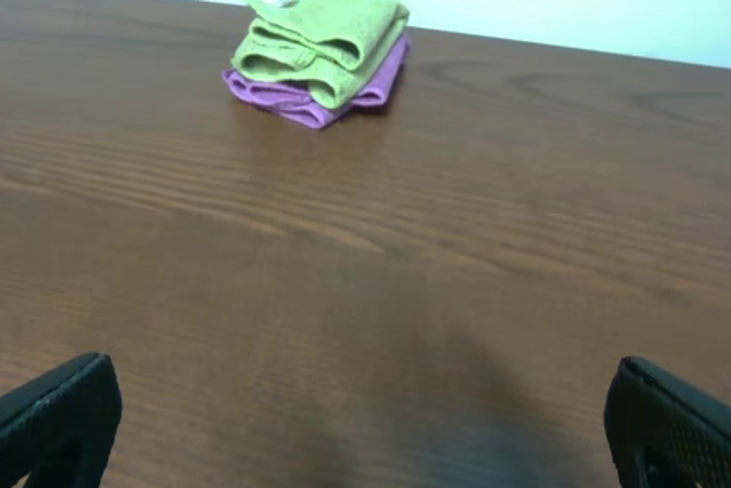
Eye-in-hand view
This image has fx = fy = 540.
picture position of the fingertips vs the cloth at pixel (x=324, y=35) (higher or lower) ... lower
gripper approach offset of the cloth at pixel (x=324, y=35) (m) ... 0.35
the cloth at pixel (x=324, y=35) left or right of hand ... left
